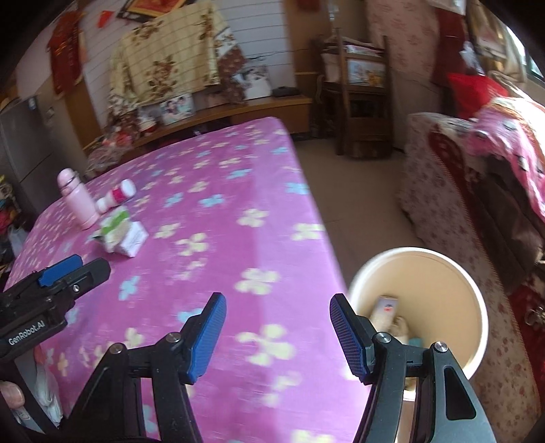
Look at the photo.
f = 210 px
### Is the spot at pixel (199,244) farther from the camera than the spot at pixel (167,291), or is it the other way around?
the spot at pixel (199,244)

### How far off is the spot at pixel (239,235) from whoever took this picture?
27.7 cm

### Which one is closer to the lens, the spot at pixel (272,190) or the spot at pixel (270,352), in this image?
the spot at pixel (270,352)

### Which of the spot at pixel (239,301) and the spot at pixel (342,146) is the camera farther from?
the spot at pixel (342,146)

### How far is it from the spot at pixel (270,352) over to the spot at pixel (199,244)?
17.5 cm

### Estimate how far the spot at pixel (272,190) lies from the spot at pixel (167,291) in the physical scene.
22.3 cm

